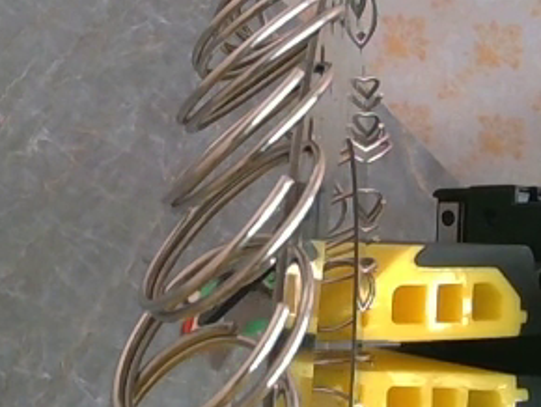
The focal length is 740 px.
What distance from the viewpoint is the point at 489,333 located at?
0.678 ft

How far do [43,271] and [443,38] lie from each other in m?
0.490

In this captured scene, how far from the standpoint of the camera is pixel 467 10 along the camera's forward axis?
0.716 m

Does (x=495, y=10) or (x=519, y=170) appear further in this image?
(x=519, y=170)

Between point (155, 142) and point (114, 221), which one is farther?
point (155, 142)

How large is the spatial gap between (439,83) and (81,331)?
0.494 meters

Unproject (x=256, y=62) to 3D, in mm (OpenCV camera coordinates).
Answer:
(-2, -16, 86)

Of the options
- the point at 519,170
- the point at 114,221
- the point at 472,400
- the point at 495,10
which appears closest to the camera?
the point at 472,400

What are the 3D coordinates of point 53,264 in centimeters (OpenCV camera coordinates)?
(-12.4, 3.5, 41.5)

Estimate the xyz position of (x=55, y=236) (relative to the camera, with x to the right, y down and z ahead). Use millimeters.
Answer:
(-126, 19, 426)

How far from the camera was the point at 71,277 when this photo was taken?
41.7cm

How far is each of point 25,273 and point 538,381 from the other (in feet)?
0.939

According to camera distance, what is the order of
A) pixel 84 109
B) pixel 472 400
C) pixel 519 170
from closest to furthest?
pixel 472 400 → pixel 84 109 → pixel 519 170

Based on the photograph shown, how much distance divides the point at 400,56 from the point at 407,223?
21.0cm

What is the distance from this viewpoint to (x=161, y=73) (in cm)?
56.0

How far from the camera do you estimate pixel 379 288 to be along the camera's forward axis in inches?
7.73

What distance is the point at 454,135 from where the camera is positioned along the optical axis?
0.779 m

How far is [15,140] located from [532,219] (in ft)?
1.063

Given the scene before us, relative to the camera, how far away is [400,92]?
2.577ft

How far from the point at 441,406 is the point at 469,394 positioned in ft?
0.033

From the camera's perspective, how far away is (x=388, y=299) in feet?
0.648

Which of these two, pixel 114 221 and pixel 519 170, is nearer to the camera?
pixel 114 221

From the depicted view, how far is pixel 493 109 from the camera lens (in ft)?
2.455
